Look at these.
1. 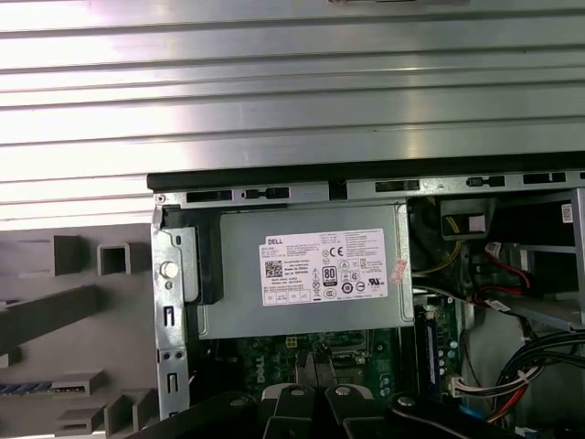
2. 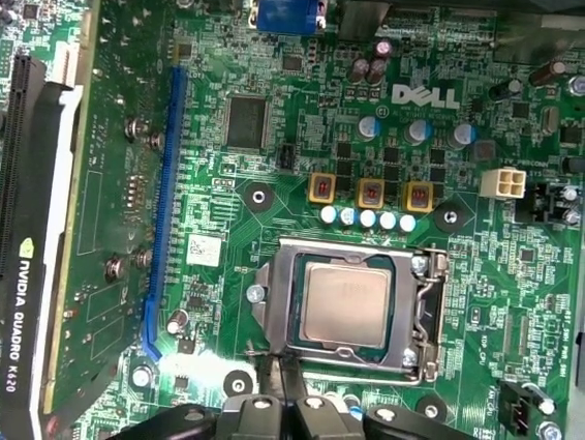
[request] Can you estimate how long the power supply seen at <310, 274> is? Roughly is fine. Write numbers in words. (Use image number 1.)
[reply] Eleven centimetres.
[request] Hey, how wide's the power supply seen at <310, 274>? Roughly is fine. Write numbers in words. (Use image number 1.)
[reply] Eight centimetres.
